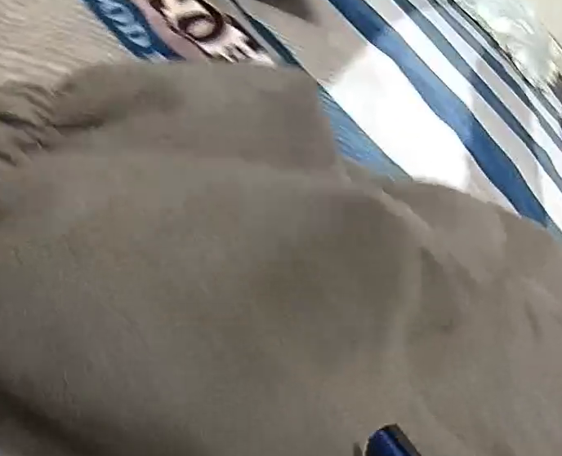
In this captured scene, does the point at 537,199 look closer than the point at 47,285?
No

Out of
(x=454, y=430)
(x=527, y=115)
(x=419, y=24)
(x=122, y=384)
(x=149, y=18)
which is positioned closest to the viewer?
(x=122, y=384)

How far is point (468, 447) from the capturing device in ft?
0.658

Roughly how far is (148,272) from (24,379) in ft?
0.116

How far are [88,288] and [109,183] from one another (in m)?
0.028

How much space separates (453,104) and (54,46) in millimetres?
511

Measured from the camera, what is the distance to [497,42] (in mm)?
1280

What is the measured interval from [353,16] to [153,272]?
52.8 centimetres

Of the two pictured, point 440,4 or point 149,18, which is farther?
point 440,4

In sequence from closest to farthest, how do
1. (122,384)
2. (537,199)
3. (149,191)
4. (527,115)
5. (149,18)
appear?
1. (122,384)
2. (149,191)
3. (149,18)
4. (537,199)
5. (527,115)

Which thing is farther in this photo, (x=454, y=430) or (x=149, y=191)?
(x=454, y=430)

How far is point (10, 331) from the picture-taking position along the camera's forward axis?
3.57 inches

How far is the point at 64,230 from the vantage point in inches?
4.03

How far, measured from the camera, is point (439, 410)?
202 millimetres

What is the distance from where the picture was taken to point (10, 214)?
10.4 cm

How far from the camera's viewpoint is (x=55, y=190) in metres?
0.110

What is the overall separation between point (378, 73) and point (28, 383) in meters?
0.456

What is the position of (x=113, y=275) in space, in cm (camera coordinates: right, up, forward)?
(-3.5, -1.0, 10.2)

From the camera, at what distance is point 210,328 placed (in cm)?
11.0

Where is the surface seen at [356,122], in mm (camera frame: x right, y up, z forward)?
(59, 80, 379)

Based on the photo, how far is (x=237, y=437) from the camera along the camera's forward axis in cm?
10.4

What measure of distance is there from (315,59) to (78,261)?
343 millimetres

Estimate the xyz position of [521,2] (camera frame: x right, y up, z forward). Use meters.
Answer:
(0.809, 0.745, 1.395)
